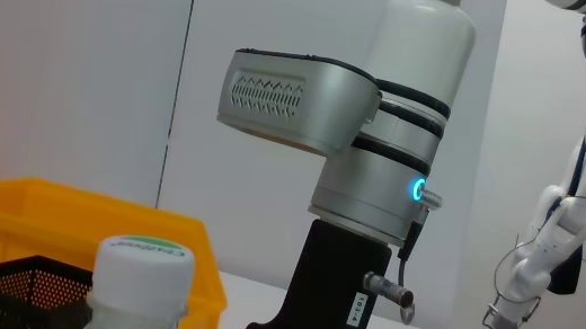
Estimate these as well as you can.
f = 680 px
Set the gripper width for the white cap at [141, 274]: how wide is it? roughly 3.1 cm
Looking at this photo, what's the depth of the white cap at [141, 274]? roughly 21.1 cm
